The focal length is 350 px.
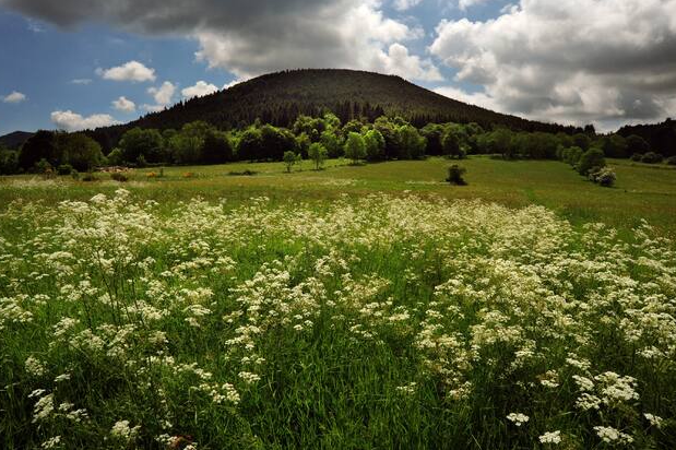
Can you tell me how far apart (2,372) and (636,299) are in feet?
28.2

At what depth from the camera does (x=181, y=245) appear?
9960mm

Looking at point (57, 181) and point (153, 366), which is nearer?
point (153, 366)

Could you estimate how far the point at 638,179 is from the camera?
6786 cm

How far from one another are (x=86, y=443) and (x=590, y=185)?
78.0 m

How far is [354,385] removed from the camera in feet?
14.4

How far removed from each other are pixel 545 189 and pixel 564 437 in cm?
5826

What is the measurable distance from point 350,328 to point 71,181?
40.8 m

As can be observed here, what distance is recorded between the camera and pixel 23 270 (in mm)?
7859

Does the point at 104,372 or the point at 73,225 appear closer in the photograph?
the point at 104,372

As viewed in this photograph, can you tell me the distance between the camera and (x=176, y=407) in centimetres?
360

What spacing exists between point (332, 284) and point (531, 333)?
361 cm

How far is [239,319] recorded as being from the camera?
583 cm

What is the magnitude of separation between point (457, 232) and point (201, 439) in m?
11.7

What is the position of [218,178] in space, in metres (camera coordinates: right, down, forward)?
(-18.60, -7.23, 54.04)

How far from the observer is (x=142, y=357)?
4035 mm

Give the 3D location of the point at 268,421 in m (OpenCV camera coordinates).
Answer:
(-0.75, 2.08, 3.75)

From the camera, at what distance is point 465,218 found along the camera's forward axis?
51.8 feet

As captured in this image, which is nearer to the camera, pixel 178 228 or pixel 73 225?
pixel 73 225

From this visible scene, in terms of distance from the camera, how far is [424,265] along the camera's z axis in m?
9.21

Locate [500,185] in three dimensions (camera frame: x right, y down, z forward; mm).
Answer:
(26380, -6512, 58093)

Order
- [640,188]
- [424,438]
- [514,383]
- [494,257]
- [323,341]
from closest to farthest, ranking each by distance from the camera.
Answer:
[424,438] < [514,383] < [323,341] < [494,257] < [640,188]

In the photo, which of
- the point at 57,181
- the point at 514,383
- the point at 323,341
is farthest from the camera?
the point at 57,181
